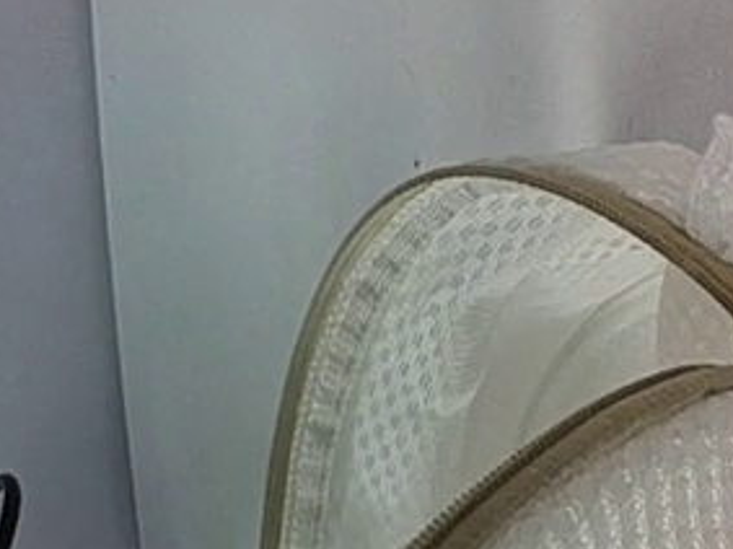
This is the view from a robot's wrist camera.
farther of point column 687, row 76 and point column 666, row 475: Point column 687, row 76.
camera depth of point column 345, row 462: 20.1cm.
sensor-to-point column 50, row 524 distance: 63.2cm.
point column 519, row 71 z-depth: 32.7cm.
